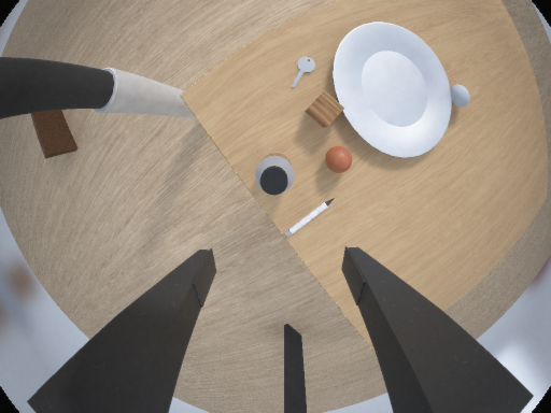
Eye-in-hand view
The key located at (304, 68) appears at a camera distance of 10 in.
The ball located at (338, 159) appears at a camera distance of 10 in.
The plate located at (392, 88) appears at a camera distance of 10 in.
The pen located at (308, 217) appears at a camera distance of 13 in.
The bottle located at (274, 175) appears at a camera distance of 8 in.
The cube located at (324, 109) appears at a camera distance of 10 in.
